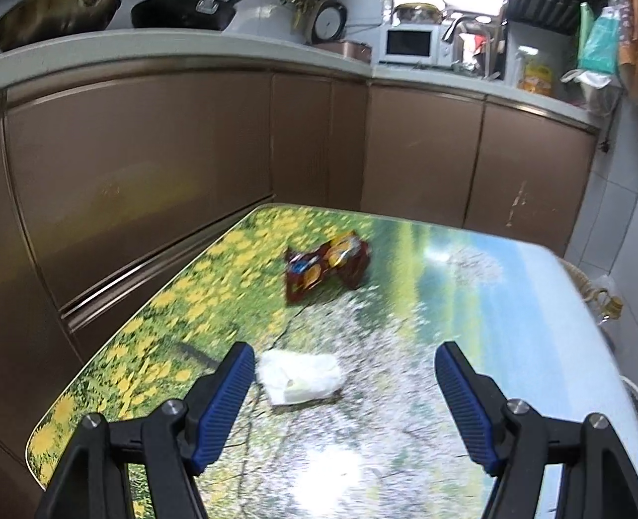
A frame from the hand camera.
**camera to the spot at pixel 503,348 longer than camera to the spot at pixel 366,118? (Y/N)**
N.

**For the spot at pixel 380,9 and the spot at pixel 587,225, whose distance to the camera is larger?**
The spot at pixel 380,9.

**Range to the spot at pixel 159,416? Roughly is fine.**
68 millimetres.

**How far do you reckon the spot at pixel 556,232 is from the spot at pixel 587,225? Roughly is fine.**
175 millimetres.

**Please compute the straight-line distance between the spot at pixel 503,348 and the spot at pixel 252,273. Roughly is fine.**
321 millimetres.

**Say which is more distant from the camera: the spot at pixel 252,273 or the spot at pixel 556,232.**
The spot at pixel 556,232.

